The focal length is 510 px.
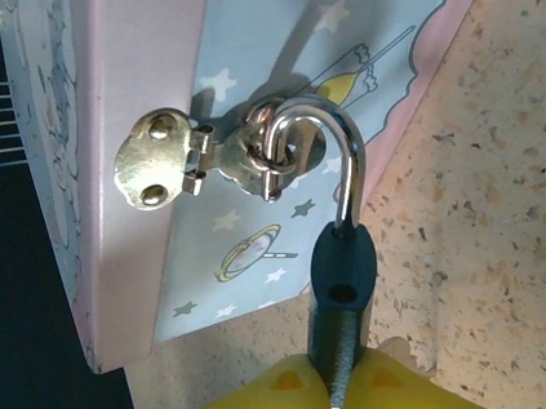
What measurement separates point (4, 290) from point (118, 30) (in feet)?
2.208

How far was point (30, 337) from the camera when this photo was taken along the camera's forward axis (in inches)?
25.65

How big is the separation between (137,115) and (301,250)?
7.9 centimetres

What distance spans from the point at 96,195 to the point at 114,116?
0.018 metres

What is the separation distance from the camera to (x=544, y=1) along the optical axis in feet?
0.284

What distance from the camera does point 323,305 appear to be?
81mm

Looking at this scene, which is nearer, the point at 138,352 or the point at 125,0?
the point at 125,0

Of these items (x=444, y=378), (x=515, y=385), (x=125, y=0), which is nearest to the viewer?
(x=125, y=0)

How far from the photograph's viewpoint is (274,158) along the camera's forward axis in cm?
9.3

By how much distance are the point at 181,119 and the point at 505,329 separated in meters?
0.083

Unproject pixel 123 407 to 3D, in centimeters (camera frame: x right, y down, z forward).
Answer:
(-19.0, 26.0, 67.3)

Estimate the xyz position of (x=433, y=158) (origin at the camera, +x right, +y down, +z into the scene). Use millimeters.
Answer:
(39, -11, 118)

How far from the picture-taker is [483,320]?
114 millimetres

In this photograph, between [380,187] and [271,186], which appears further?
[380,187]

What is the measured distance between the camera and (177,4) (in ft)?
0.218

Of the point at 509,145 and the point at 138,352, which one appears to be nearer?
the point at 509,145

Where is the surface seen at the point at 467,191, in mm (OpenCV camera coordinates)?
(44, -3, 111)

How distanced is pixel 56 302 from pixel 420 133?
25.48 inches

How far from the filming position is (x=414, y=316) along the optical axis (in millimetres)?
136

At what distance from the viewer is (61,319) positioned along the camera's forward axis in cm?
67.0

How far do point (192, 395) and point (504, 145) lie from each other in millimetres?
314

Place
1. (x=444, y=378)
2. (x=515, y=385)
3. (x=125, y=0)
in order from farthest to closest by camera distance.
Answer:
(x=444, y=378), (x=515, y=385), (x=125, y=0)

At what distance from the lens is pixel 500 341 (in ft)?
0.364
